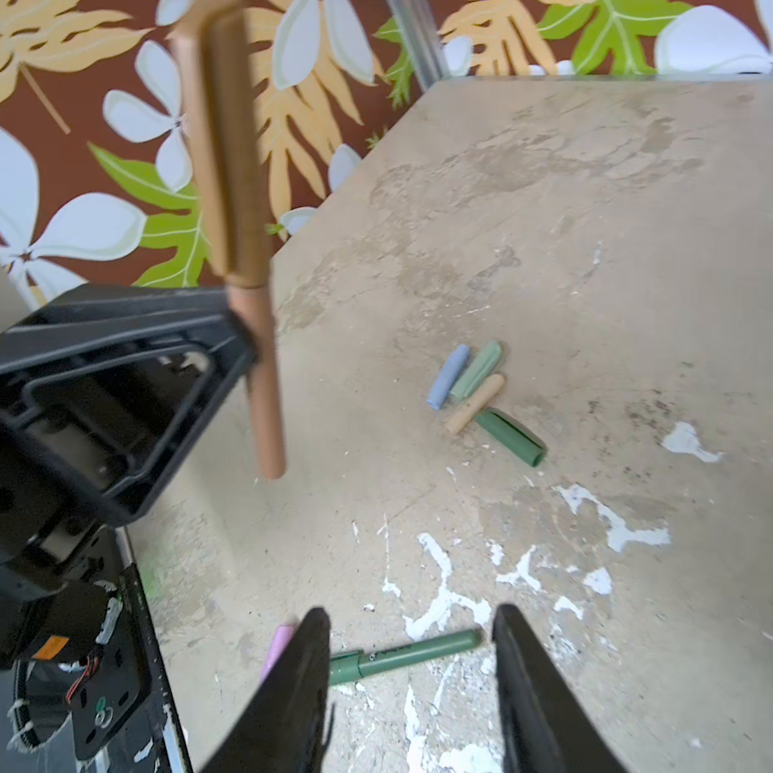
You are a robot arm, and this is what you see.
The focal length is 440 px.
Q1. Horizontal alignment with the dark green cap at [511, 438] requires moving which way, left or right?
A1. right

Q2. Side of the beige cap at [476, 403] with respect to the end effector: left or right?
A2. right

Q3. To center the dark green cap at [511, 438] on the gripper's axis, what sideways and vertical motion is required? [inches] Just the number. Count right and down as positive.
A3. (3.1, 3.4)

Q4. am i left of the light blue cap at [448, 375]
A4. yep

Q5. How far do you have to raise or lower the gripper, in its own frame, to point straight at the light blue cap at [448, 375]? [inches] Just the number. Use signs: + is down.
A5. 2.8

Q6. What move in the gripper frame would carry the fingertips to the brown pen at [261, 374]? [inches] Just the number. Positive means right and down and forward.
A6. (-1.7, -1.1, 2.4)

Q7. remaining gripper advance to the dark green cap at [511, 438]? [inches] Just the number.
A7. 7.9

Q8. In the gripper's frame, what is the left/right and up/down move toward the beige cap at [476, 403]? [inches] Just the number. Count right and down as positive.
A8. (2.3, 3.1)

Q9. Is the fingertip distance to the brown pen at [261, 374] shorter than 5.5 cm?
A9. nope

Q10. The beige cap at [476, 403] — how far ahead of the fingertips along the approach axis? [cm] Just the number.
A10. 23.7

